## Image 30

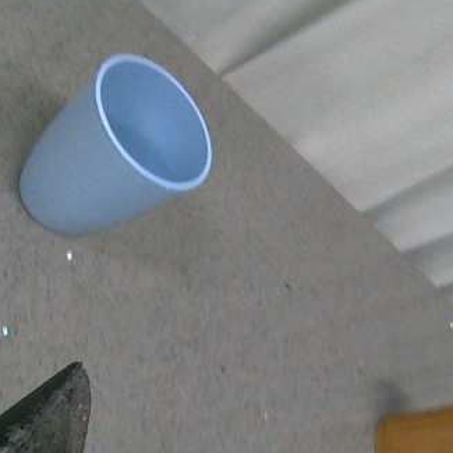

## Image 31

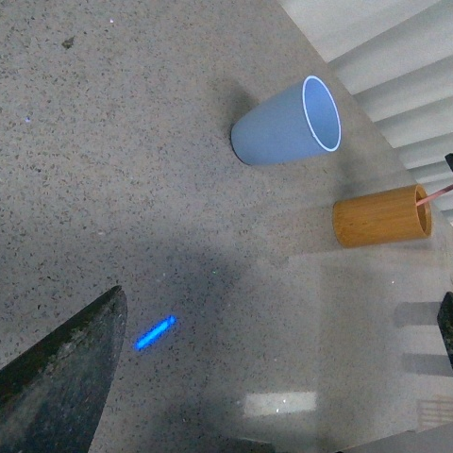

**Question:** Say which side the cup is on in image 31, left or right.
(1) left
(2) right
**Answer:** (2) right

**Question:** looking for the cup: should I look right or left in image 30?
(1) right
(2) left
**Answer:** (2) left

